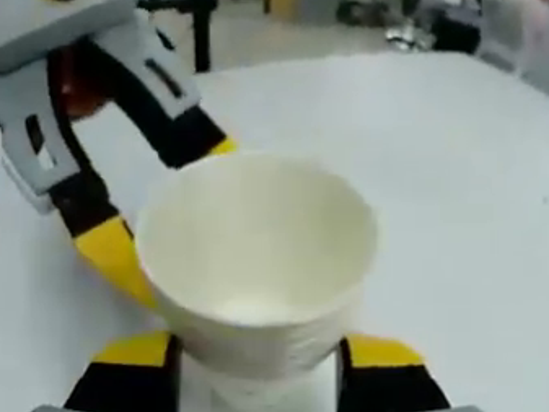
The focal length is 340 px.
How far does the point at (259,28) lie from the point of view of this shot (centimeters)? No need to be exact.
Roughly 443 centimeters.
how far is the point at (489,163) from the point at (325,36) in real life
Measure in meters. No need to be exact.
Roughly 4.45 meters in a straight line.
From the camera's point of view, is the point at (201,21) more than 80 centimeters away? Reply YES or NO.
NO.
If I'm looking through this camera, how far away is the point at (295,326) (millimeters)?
I'd estimate 75 millimeters.
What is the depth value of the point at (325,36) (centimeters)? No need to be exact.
Approximately 422 centimeters.
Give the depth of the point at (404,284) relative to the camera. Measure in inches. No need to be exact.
9 inches from the camera.
